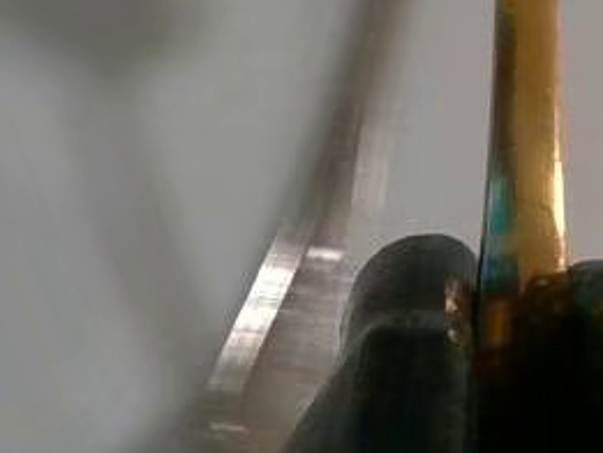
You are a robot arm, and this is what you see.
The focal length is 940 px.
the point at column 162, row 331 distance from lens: 0.135 meters
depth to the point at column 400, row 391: 0.067 meters
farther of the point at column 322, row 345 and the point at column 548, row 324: the point at column 322, row 345
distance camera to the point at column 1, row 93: 0.150 meters
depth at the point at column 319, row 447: 0.068 meters
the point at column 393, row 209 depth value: 0.143 meters
